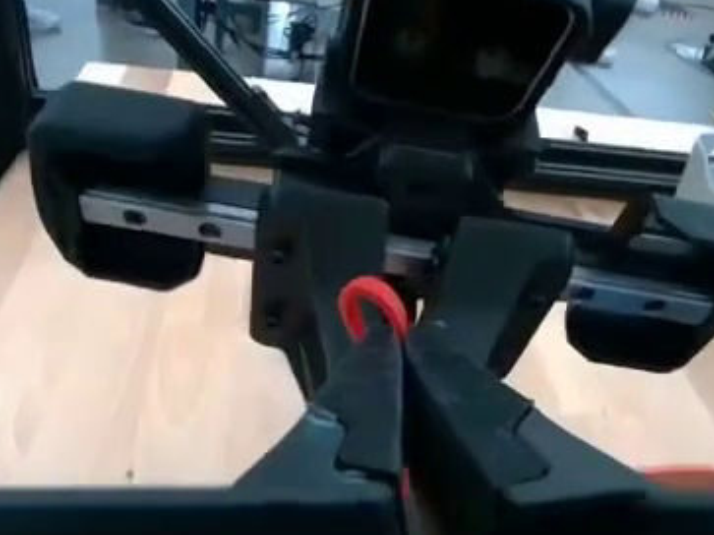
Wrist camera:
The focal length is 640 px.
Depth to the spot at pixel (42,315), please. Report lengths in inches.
Its depth is about 14.3 in.
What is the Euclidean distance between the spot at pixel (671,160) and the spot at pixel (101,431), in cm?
Looks like 55.7 cm.
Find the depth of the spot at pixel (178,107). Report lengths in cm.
15.8 cm from the camera.
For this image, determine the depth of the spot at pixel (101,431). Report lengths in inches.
12.2 in, roughly.
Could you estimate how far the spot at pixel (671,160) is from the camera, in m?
Close to 0.619 m.
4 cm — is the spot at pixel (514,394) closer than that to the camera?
no
